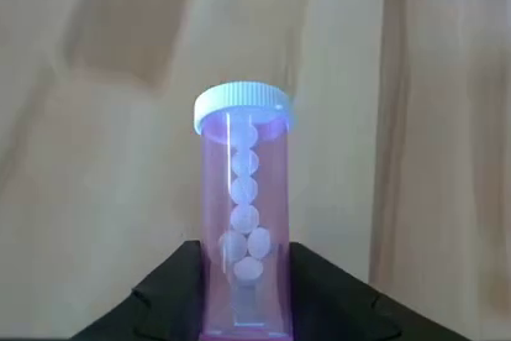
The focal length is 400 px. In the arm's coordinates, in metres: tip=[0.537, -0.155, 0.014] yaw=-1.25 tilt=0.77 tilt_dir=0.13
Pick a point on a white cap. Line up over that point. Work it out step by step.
White cap: pixel (243, 100)
Going straight down, the gripper lands at: (249, 262)
Gap right in the image ≈ -0.007 m
Gap up in the image ≈ 0.033 m
Image right, in the arm's axes = (cos(yaw), sin(yaw)) = (cos(-1.25), sin(-1.25)) = (0.315, -0.949)
Image up, in the arm's axes = (-sin(yaw), cos(yaw)) = (0.949, 0.315)
Move = gap right * image right + gap up * image up = -0.007 * (0.315, -0.949) + 0.033 * (0.949, 0.315) = (0.029, 0.017) m
Goal = tip + move = (0.537, -0.155) + (0.029, 0.017) = (0.566, -0.138) m
Length of the move = sqrt(0.029^2 + 0.017^2) = 0.034 m
Lined up before the move (within 0.02 m)? 0.034 >= 0.02, so no
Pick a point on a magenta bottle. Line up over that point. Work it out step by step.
Magenta bottle: pixel (246, 219)
Going straight down, the gripper lands at: (249, 262)
Gap right in the image ≈ -0.005 m
Gap up in the image ≈ 0.006 m
Image right, in the arm's axes = (cos(yaw), sin(yaw)) = (cos(-1.25), sin(-1.25)) = (0.315, -0.949)
Image up, in the arm's axes = (-sin(yaw), cos(yaw)) = (0.949, 0.315)
Move = gap right * image right + gap up * image up = -0.005 * (0.315, -0.949) + 0.006 * (0.949, 0.315) = (0.004, 0.007) m
Goal = tip + move = (0.537, -0.155) + (0.004, 0.007) = (0.541, -0.148) m
Length of the move = sqrt(0.004^2 + 0.007^2) = 0.008 m
Lined up before the move (within 0.02 m)? 0.008 < 0.02, so yes
